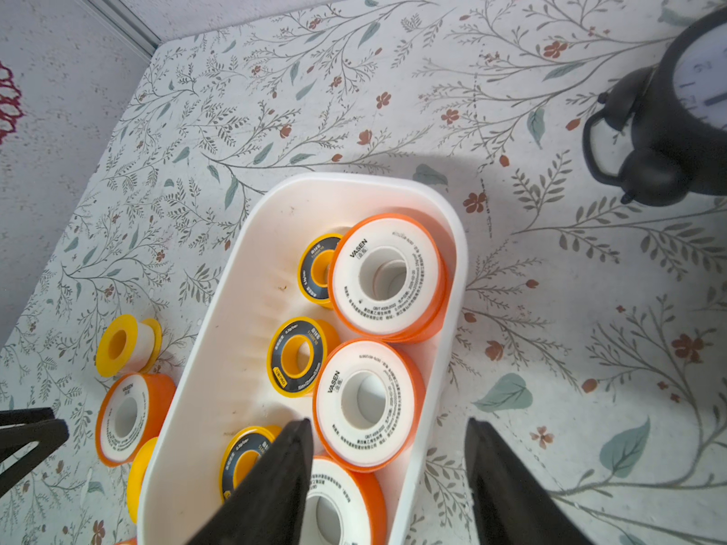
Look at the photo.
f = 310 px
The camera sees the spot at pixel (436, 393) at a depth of 145 mm.
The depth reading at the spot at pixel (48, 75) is 525 mm.
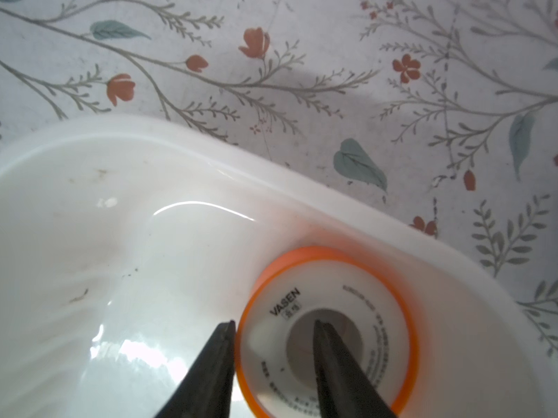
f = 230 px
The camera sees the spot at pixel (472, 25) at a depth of 126 mm.
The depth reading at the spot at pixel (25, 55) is 120 mm.
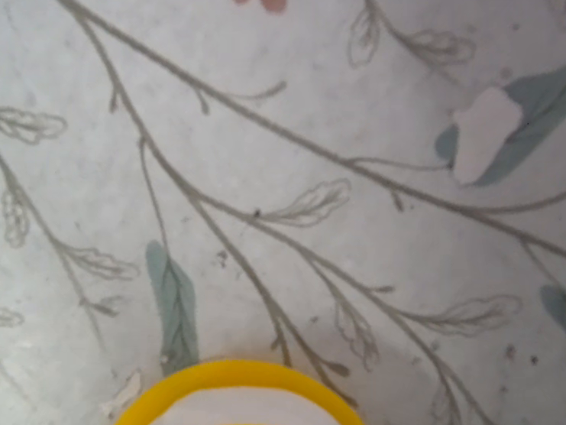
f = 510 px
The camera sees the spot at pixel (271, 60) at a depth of 93 mm.
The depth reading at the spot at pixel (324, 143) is 95 mm.
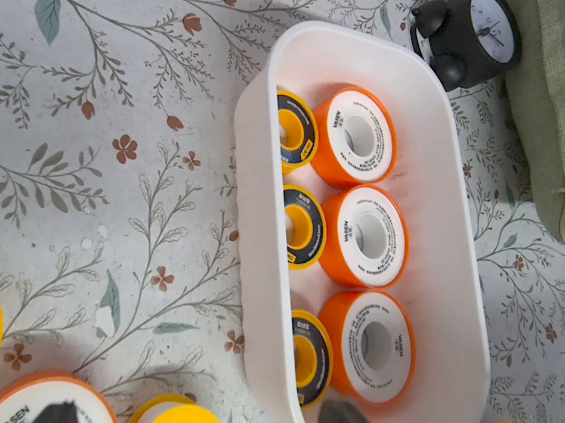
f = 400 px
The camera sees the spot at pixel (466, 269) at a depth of 312 mm.
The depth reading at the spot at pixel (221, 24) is 286 mm.
